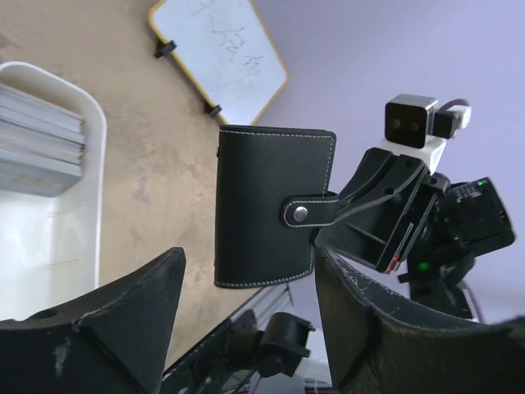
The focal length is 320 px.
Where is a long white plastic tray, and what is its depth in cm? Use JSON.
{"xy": [50, 235], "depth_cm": 34.2}
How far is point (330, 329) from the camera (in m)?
0.114
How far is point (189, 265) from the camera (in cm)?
53.1
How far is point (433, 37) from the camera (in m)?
0.638
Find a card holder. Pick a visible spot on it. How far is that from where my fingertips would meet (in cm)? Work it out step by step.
Where the fingertips would meet: pixel (248, 253), depth ≈ 14.8 cm
Card holder: pixel (274, 203), depth ≈ 19.8 cm
Forward = object depth − fingertip depth = 19.8 − 14.8 = 5.0 cm
Right of the fingertips ≈ 1.3 cm
Down from the fingertips ≈ -2.3 cm
Distance = √(forward² + right² + down²) = √(5.0² + 1.3² + (-2.3)²) = 5.7 cm
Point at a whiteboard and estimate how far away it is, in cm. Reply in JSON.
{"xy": [225, 51], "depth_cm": 63.5}
